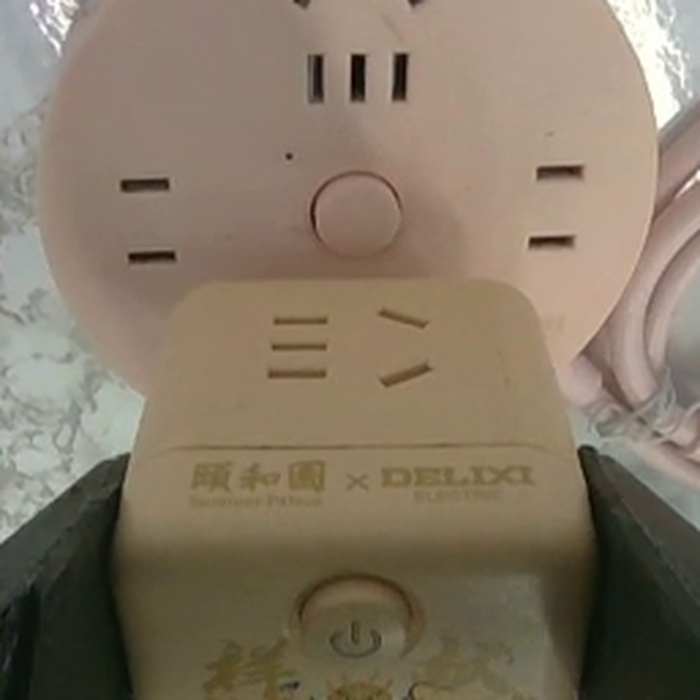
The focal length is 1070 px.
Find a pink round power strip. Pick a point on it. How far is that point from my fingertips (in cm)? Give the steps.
Where the fingertips would meet: at (363, 484), depth ≈ 14.9 cm
Pink round power strip: at (339, 72), depth ≈ 15.9 cm
Ahead = object depth - fingertip depth = 15.9 - 14.9 = 1.0 cm
Right of the fingertips ≈ -0.4 cm
Down from the fingertips ≈ -6.0 cm
Distance = √(ahead² + right² + down²) = √(1.0² + (-0.4)² + (-6.0)²) = 6.1 cm
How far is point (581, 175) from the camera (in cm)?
17.4
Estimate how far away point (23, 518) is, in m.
0.236
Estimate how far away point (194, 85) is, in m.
0.158
